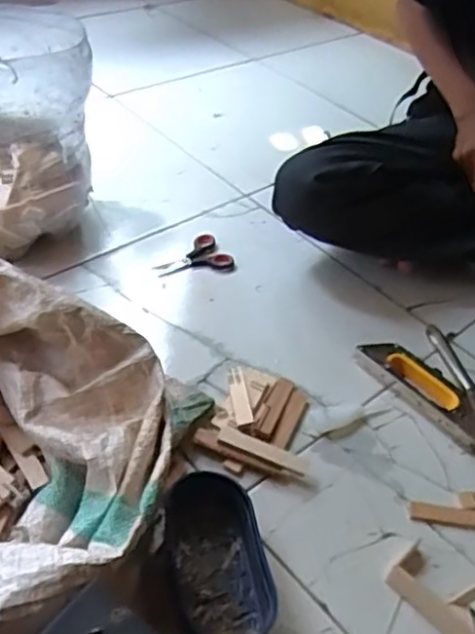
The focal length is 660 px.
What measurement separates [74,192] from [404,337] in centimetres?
48.1

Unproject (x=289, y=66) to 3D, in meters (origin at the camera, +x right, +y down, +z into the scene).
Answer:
(0.116, -0.561, 1.446)

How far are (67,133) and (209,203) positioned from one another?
0.303 metres

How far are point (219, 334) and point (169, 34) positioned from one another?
1.017 m

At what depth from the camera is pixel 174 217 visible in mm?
1035

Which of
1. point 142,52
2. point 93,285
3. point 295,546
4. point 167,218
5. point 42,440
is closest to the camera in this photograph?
point 42,440

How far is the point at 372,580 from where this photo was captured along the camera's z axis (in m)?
0.641

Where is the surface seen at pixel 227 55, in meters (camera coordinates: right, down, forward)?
(-0.023, -0.577, 1.409)

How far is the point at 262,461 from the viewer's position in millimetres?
706

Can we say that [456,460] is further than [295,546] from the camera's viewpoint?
Yes

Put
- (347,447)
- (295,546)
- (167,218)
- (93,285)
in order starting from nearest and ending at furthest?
(295,546)
(347,447)
(93,285)
(167,218)

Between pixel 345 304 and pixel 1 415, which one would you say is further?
pixel 345 304

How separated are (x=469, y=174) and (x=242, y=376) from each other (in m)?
0.417

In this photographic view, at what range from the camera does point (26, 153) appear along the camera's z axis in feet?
2.635

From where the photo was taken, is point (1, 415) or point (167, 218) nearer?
point (1, 415)

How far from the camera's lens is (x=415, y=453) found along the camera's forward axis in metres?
0.757

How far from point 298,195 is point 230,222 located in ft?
0.650

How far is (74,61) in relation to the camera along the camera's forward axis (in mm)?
707

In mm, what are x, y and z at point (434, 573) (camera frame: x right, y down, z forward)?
(183, 237, 652)

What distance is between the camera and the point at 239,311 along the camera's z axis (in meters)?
0.891

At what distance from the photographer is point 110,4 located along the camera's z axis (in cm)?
151.5

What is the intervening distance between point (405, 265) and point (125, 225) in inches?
16.25

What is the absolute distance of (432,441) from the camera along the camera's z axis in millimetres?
770
